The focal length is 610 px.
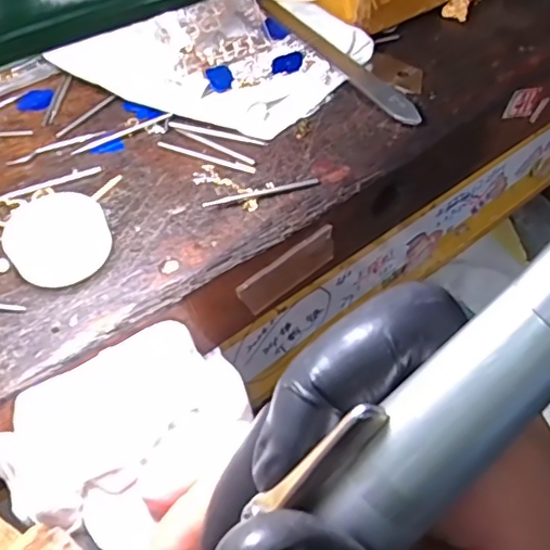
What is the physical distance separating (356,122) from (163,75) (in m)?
0.090

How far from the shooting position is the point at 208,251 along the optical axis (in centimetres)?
21.6

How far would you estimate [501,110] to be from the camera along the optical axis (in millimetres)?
266

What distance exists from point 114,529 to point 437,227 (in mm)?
224

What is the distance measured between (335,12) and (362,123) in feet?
0.214

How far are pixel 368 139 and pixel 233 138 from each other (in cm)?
5.5

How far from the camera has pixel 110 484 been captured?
7.03 inches

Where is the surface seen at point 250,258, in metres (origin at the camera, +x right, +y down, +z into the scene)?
(-0.009, -0.006, 0.218)

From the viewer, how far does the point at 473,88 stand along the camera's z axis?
0.259 metres

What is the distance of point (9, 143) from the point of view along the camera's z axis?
0.840ft

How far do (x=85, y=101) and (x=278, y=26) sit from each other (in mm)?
95

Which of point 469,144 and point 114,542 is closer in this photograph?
point 114,542

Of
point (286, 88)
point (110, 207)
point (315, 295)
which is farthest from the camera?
point (315, 295)

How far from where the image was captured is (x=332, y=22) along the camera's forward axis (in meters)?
0.279

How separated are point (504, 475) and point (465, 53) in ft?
0.717

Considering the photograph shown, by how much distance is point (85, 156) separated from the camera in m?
0.249

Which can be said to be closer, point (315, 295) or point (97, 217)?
point (97, 217)

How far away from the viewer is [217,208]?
227mm

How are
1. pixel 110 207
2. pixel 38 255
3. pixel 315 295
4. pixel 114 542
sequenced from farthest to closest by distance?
1. pixel 315 295
2. pixel 110 207
3. pixel 38 255
4. pixel 114 542

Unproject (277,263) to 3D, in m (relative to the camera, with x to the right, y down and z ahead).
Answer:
(0.001, -0.005, 0.229)

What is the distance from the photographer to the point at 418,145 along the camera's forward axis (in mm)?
244

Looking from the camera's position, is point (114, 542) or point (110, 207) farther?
point (110, 207)

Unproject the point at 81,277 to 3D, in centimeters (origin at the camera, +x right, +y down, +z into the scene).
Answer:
(-6.5, 0.1, 21.1)
